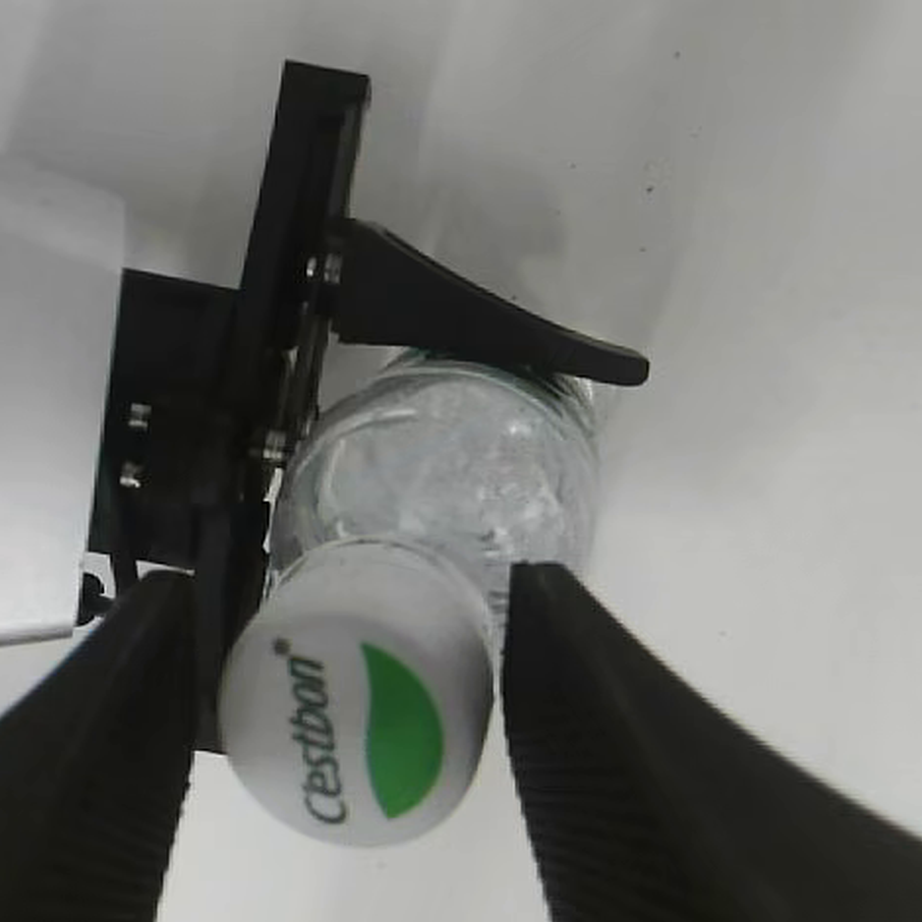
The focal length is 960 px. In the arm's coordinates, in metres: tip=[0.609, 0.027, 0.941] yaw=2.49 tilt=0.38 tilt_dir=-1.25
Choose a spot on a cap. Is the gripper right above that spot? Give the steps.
Cap: at (356, 724)
Where the gripper would land: (351, 637)
Gap right in the picture ≈ 0.005 m
Gap up in the picture ≈ -0.004 m
Picture right, in the arm's axes = (cos(yaw), sin(yaw)) = (cos(2.49), sin(2.49)) = (-0.795, 0.606)
Picture up, in the arm's axes = (-sin(yaw), cos(yaw)) = (-0.606, -0.795)
Move = gap right × picture right + gap up × picture up = 0.005 × (-0.795, 0.606) + (-0.004) × (-0.606, -0.795) = (-0.002, 0.006) m
Target = tip + move = (0.609, 0.027) + (-0.002, 0.006) = (0.607, 0.033) m
Distance to move = √((-0.002)² + 0.006²) = 0.006 m
Lined up (within 0.02 m)? 0.006 < 0.02, so yes
